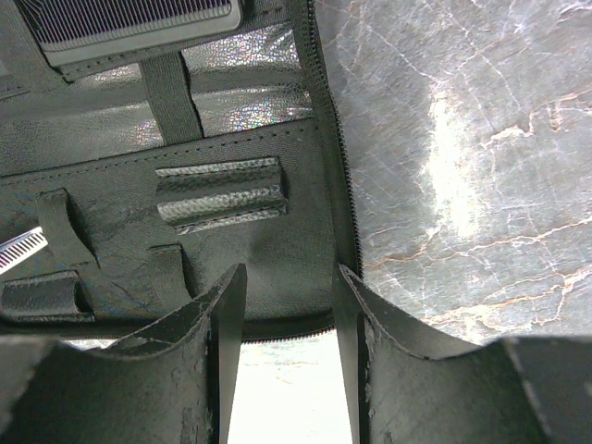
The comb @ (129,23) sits 12 centimetres from the camera.
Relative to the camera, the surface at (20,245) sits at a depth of 17 centimetres.
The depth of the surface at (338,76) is 13 centimetres.
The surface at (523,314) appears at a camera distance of 15 centimetres.
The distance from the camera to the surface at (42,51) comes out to 14 centimetres.
